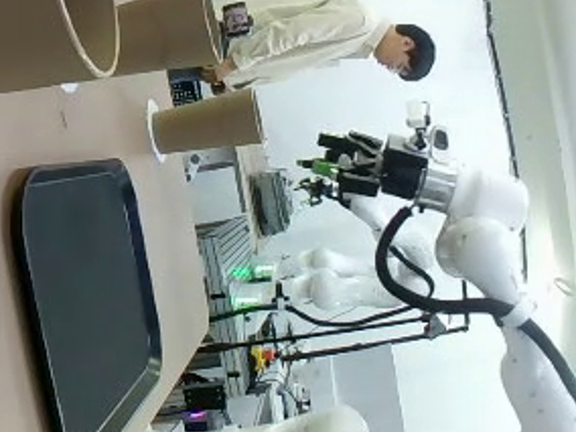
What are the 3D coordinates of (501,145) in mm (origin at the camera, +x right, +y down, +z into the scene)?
(1142, -369, 3792)

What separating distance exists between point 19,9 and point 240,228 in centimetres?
268.9

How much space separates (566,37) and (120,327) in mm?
3610

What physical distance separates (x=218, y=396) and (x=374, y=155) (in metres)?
1.81

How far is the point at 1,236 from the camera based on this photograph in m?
0.52

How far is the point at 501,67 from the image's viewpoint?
13.630 ft

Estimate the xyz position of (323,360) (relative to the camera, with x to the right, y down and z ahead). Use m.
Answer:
(0.151, 0.572, 2.913)

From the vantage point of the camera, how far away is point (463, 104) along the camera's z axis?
373.5cm

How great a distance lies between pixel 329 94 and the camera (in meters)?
3.68

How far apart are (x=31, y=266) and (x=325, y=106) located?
10.537 ft

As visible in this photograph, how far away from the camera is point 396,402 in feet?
8.56

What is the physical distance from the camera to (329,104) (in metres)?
3.68

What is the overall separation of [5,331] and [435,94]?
3425mm

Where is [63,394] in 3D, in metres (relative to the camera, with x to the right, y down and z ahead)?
(-0.182, 0.149, 0.575)

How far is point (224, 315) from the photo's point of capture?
2.55 metres

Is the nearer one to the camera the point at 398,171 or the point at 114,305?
the point at 114,305

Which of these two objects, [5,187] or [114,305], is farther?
[114,305]

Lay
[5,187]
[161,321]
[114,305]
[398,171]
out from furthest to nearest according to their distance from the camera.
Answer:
1. [398,171]
2. [161,321]
3. [114,305]
4. [5,187]

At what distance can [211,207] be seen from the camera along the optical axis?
3.29 m

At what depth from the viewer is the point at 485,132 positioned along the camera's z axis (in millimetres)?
3770

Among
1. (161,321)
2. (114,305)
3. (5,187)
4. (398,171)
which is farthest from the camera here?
(398,171)

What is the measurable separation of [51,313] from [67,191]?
5.21 inches
